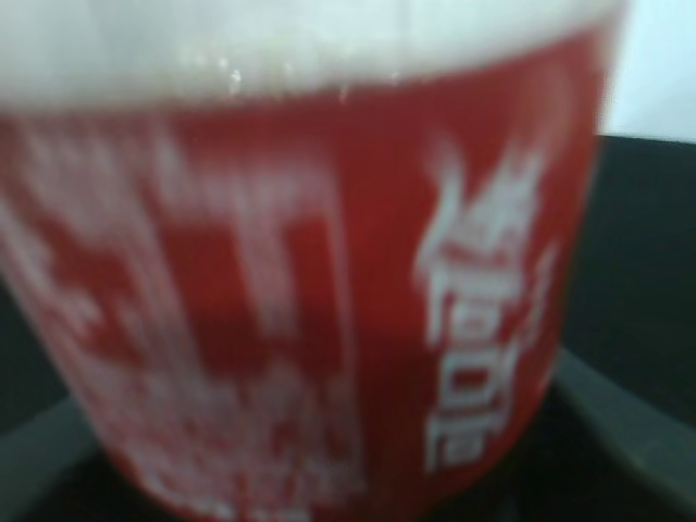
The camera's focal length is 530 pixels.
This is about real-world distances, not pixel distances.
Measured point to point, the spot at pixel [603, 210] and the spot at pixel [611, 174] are 4 centimetres apart.
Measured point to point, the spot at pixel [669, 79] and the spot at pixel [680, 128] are 4 centimetres apart.
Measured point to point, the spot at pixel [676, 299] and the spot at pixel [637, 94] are 17 centimetres apart.
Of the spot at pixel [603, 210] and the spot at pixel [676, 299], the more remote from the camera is the spot at pixel [603, 210].
